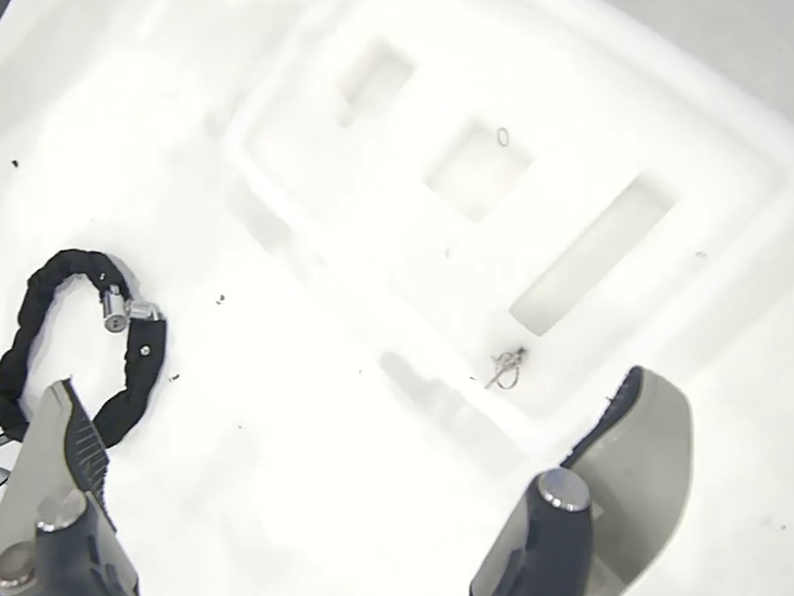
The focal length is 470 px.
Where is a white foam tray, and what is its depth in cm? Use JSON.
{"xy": [501, 160], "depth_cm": 26.8}
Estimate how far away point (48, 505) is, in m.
0.086
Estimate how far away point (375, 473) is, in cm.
33.2
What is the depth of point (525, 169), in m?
0.263
